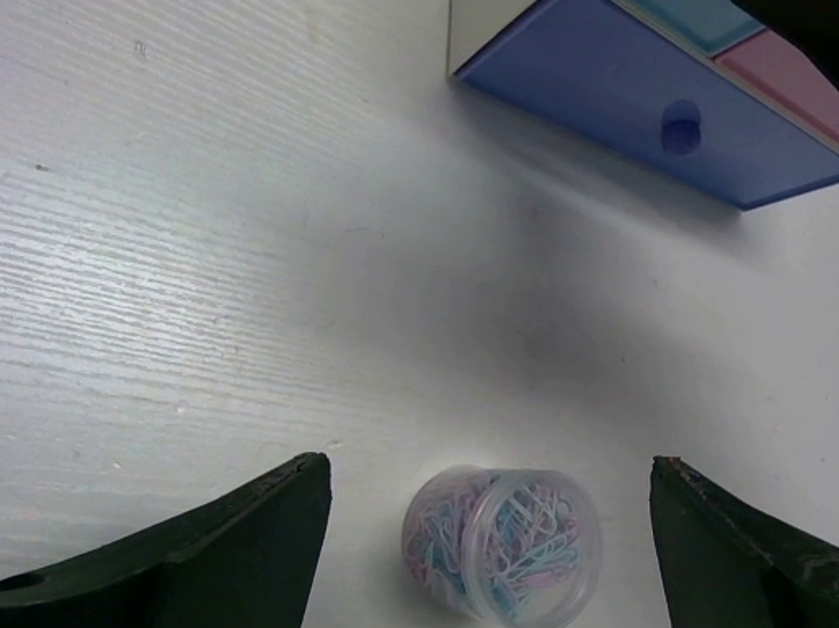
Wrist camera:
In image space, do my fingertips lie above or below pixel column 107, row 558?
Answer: Above
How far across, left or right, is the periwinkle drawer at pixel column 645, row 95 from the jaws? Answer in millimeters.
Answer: Right: 66 mm
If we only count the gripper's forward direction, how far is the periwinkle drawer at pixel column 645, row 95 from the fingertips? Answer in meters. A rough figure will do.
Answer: 0.21 m
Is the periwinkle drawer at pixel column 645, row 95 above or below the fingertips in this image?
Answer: Above
